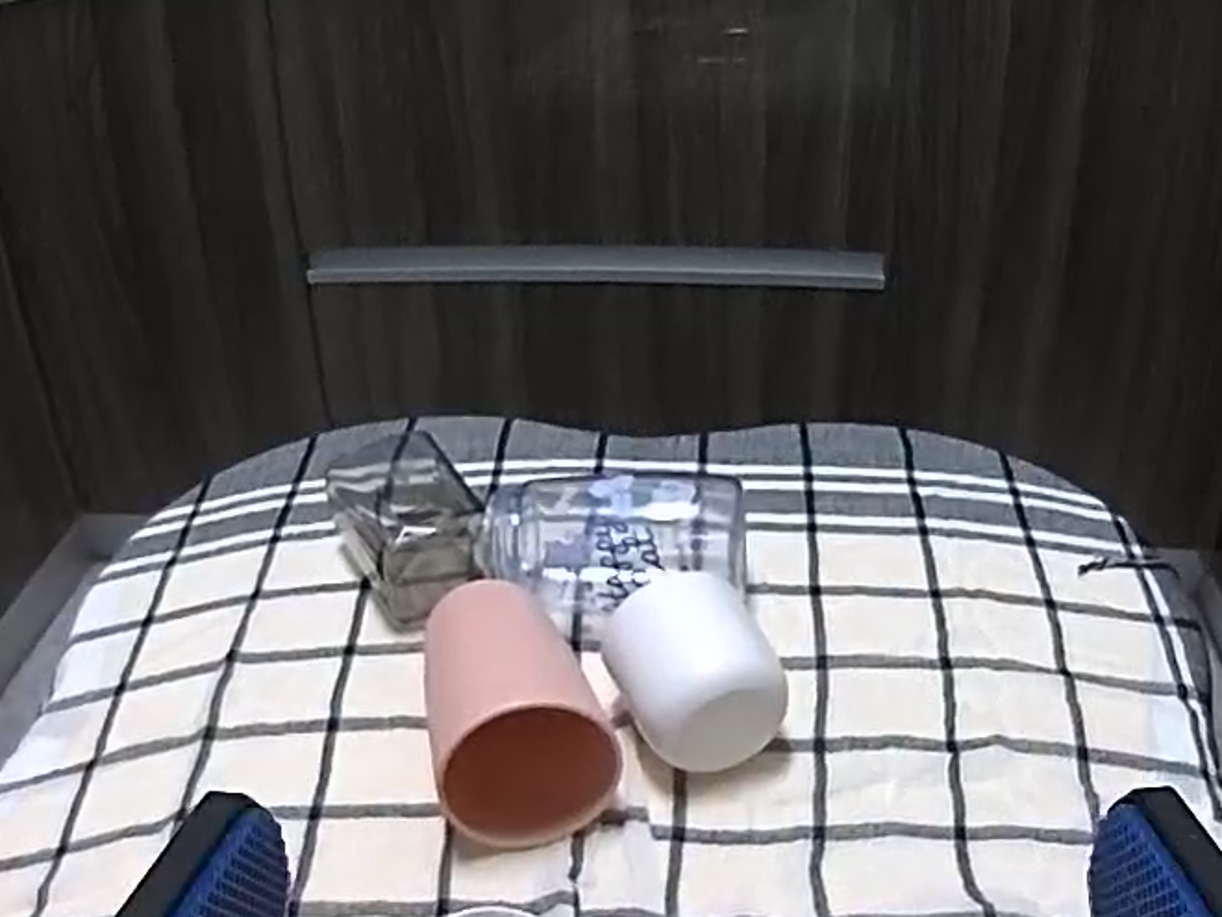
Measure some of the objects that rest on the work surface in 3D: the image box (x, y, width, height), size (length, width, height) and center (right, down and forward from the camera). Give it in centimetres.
1. white cup: [602, 571, 187, 203], [6.5, 5.9, 6.2], [3.4, 9.8, 47.5] cm
2. pink cup: [424, 580, 198, 268], [9.3, 7.1, 7.1], [-3.9, 10.1, 46.7] cm

